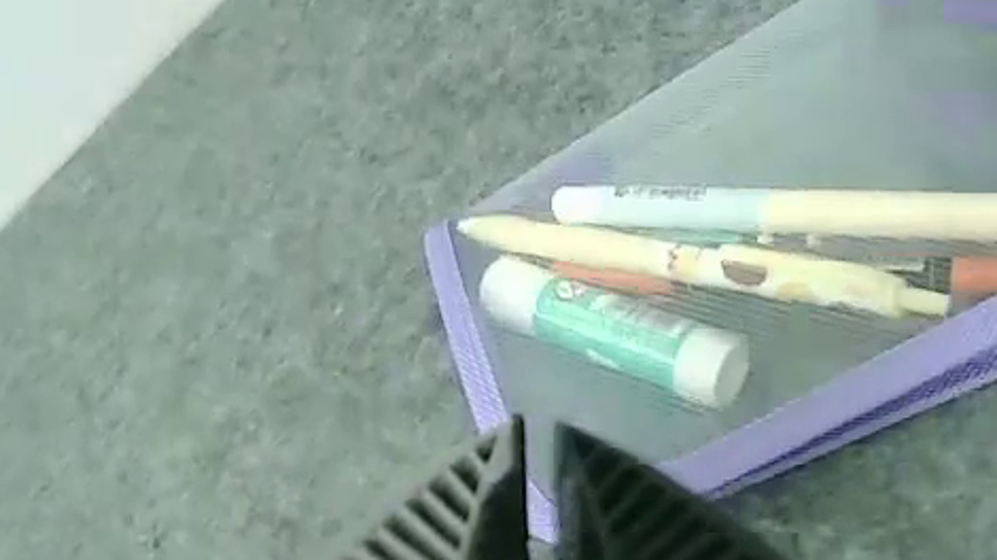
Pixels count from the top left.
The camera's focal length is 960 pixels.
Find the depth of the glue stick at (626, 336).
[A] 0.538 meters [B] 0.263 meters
[B] 0.263 meters
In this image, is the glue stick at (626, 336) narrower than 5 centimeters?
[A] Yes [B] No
[A] Yes
